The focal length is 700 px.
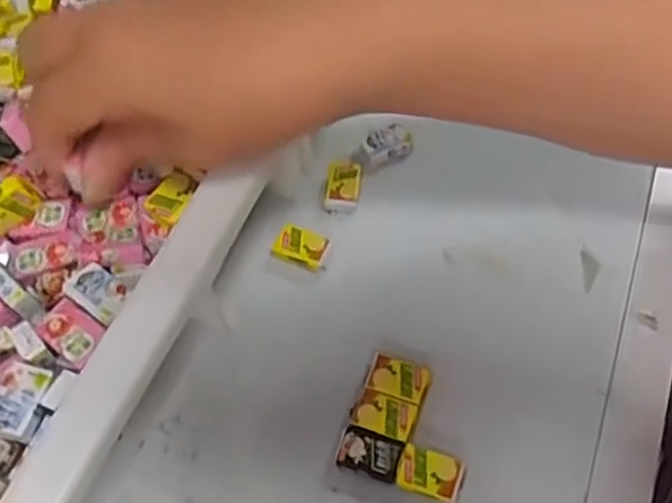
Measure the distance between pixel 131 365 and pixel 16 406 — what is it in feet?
0.134

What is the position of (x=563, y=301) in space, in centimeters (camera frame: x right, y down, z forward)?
(10.6, 2.4, 32.3)

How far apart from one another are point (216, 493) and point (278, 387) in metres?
0.050

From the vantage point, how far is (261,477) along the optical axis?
11.56 inches

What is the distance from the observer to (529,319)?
1.054 feet

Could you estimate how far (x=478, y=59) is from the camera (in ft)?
0.801

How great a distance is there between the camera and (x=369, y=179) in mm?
358

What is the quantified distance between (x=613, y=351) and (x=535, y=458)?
0.061 meters

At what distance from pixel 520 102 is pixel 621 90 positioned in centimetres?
3.7

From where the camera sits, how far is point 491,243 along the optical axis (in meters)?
0.342

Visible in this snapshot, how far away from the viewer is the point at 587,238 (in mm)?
337

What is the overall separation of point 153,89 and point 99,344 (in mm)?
95

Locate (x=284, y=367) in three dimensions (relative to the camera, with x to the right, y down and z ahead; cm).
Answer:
(-2.3, 5.2, 31.4)

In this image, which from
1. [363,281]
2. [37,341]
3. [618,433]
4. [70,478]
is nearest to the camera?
[70,478]

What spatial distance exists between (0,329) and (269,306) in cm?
11.1

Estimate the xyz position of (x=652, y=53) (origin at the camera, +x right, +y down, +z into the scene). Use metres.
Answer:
(0.113, -0.071, 0.246)

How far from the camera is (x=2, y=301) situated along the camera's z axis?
0.272 meters

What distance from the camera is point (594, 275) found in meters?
0.327

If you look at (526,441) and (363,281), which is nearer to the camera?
(526,441)

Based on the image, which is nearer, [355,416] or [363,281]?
[355,416]

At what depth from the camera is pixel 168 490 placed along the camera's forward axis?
0.293 metres

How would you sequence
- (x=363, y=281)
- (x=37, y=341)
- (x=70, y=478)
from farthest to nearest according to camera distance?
(x=363, y=281)
(x=37, y=341)
(x=70, y=478)

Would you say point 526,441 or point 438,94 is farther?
point 526,441
